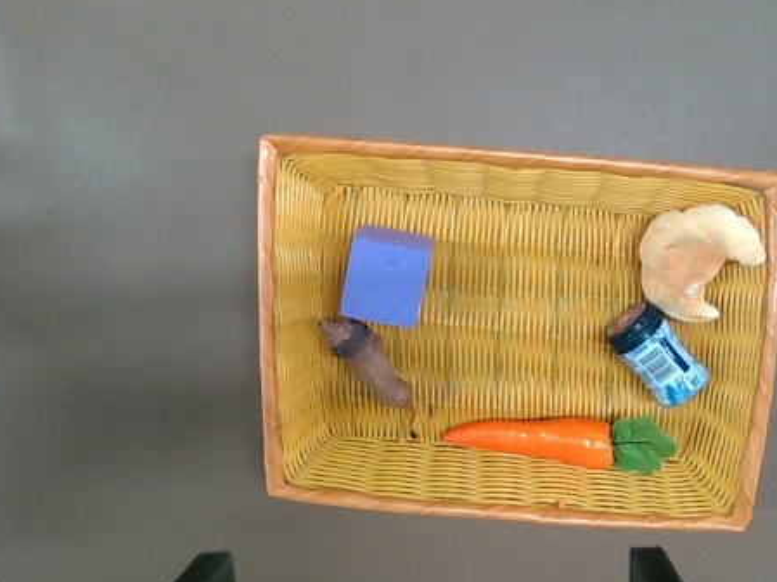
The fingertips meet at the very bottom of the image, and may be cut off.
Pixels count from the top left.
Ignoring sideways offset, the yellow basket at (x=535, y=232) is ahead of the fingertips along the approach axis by 40.6 cm.
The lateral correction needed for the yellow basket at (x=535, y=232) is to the right.
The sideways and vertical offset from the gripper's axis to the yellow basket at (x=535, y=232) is 6.1 cm right and 8.1 cm up.
